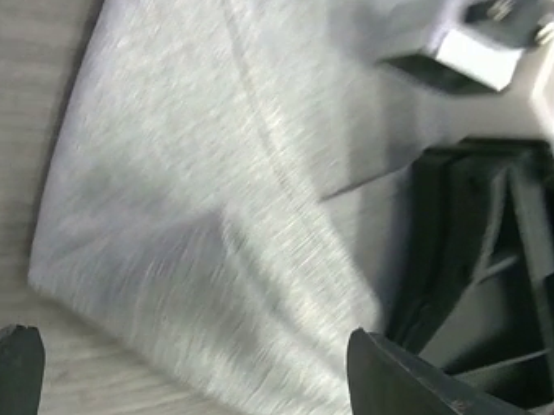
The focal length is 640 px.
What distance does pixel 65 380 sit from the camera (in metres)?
0.19

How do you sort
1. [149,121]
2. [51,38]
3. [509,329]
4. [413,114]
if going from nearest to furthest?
[51,38], [149,121], [509,329], [413,114]

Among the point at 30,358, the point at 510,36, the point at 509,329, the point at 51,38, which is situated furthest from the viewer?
the point at 509,329

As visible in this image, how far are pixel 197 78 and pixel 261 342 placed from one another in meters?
0.10

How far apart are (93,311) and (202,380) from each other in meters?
0.05

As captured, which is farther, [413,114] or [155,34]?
[413,114]

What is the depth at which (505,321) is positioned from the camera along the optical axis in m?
0.25

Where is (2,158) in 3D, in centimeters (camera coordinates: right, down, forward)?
(-7.8, -1.4, 17.7)

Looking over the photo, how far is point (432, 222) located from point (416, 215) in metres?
0.01

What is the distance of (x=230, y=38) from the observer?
234mm

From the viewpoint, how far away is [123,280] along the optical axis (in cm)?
19.8

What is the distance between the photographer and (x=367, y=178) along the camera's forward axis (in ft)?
0.95

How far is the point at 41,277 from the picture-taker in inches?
7.20

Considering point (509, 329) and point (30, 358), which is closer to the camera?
point (30, 358)

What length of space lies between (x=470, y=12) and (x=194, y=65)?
0.315 feet

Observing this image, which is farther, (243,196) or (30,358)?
(243,196)

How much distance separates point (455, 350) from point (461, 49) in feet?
0.36

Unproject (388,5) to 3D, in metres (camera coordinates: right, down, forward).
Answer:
(0.048, -0.088, 0.296)

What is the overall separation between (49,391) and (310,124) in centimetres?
14.4

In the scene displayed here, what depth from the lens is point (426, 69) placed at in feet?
0.82

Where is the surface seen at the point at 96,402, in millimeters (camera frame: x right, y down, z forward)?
(-57, 62, 193)

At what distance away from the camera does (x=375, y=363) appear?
0.418ft

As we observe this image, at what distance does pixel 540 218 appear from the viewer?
0.24 meters
